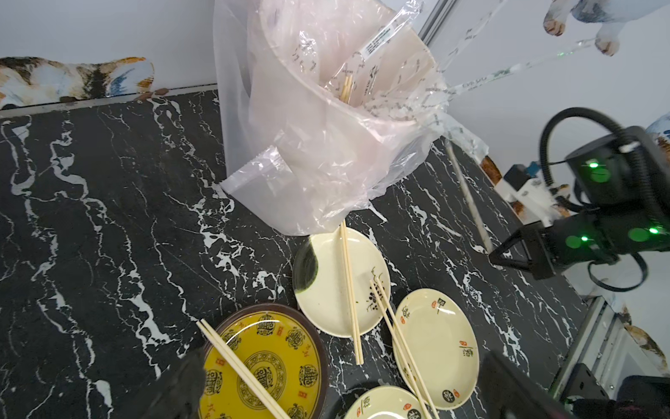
Could you check which is nearer to the camera, the spot at (433,274) or the spot at (618,312)? Tell me briefly.
That's the spot at (433,274).
please estimate depth for the spot at (637,144)
Answer in centimetres. Tell me briefly.
The camera is 24.2 centimetres from the spot at (637,144).
So which is further, the spot at (114,227) or the spot at (73,89)? Tell me briefly.
That's the spot at (73,89).
how far is the spot at (73,89) from the spot at (186,349) in real life
Answer in centimetres. Tell me briefly.
Approximately 38.5 centimetres.
How far is the spot at (186,349) from where the picture was taken? Answer in centimetres. Tell me briefly.
Roughly 32.2 centimetres from the viewpoint.
